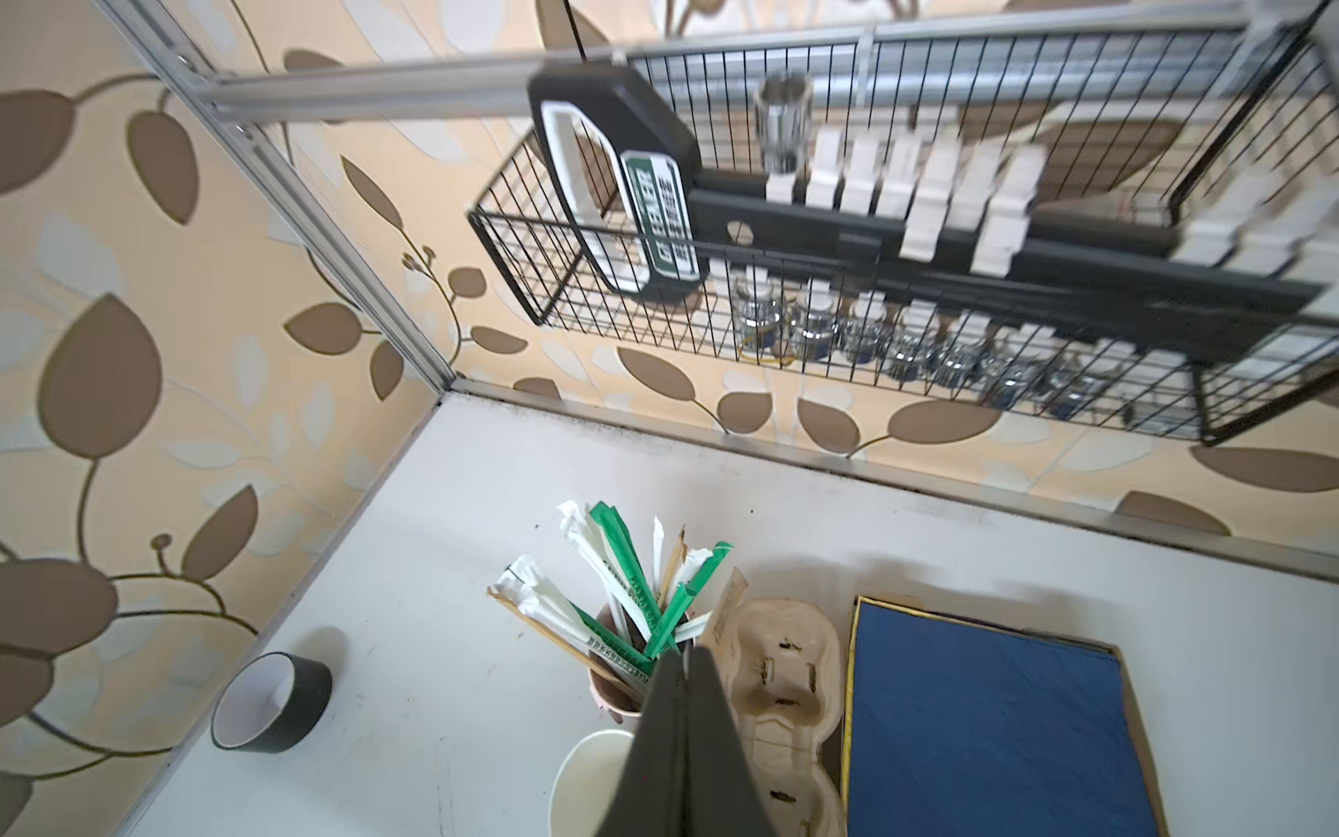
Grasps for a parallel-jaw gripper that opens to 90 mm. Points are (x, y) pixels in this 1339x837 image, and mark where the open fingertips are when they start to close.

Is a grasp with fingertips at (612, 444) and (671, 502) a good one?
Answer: No

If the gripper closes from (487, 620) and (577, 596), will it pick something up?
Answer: Yes

